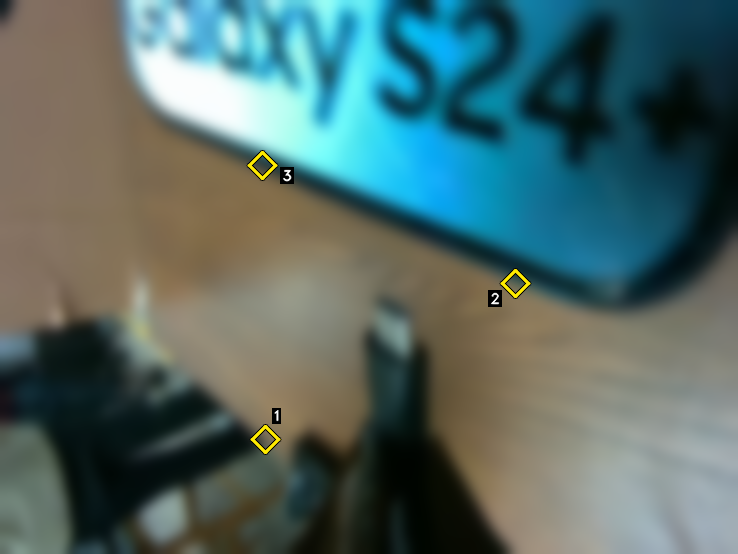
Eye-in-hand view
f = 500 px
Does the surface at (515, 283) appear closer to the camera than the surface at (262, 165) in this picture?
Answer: Yes.
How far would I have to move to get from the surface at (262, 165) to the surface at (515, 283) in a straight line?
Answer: 11.6 inches.
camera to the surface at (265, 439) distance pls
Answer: 23.3 inches.
